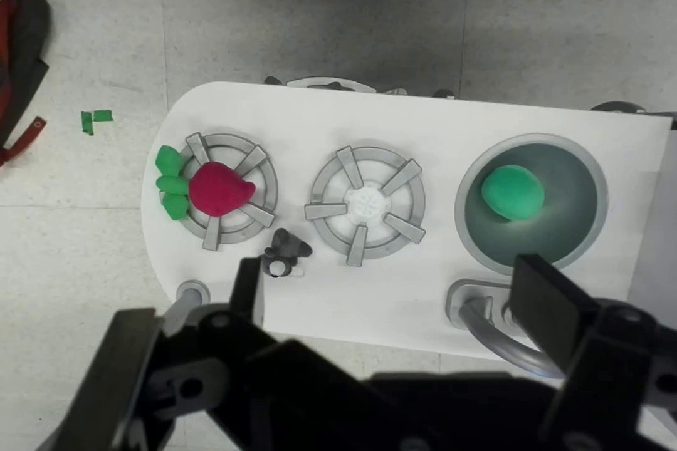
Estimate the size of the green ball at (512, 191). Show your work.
Real size ≈ 7.0 cm
Edge pixels: (492, 171), (535, 214)
Size in pixels = √((535 − 492)² + (214 − 171)²) = 61 px
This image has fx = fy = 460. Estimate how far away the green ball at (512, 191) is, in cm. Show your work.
Depth = focal length × real size / size in pixels = 460 × 7.0 / 61 = 52.8 cm
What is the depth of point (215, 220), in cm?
58.0
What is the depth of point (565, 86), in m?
0.97
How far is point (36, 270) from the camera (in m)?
1.19
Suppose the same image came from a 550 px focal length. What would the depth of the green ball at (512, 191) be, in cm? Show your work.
Depth = focal length × real size / size in pixels = 550 × 7.0 / 61 = 63.1 cm
